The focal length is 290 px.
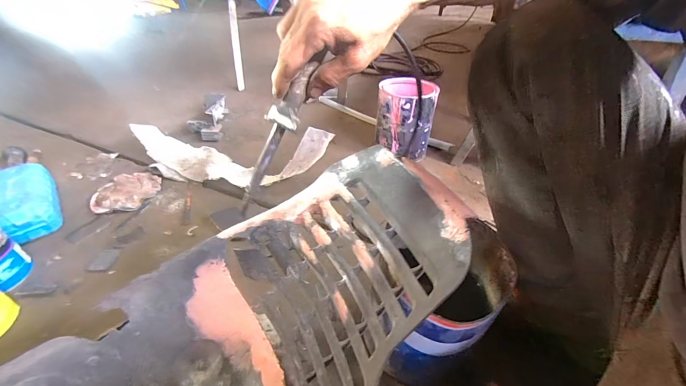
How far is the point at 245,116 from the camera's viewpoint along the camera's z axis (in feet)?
3.73

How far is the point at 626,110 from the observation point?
0.26m

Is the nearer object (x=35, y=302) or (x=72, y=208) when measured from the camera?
(x=35, y=302)

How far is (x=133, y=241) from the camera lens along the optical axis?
0.62 meters

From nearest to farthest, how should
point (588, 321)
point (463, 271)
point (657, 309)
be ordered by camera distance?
1. point (463, 271)
2. point (657, 309)
3. point (588, 321)

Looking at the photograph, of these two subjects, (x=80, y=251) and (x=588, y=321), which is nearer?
(x=588, y=321)

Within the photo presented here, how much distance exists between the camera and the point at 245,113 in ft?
3.77

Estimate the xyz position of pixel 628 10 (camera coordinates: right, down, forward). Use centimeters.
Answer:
(24.5, -15.7, 24.9)

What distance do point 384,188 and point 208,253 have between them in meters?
0.25

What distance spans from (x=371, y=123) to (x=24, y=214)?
0.95 m

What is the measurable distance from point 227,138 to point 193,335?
707 millimetres

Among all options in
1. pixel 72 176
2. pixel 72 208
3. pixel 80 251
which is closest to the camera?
pixel 80 251

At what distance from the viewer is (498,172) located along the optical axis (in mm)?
367

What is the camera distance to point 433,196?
0.975ft

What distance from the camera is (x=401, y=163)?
332mm

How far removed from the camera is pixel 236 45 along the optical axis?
122.9 centimetres

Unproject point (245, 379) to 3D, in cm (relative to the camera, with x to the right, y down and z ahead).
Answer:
(-12.4, 23.7, 36.8)

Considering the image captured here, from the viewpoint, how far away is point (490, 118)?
1.027 ft

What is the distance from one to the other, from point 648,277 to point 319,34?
38.3 centimetres

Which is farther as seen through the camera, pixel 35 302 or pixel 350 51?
pixel 35 302

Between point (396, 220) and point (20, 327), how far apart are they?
2.064 feet

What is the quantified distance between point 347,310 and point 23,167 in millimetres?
871

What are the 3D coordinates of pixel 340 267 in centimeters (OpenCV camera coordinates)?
(-0.4, 9.3, 36.1)
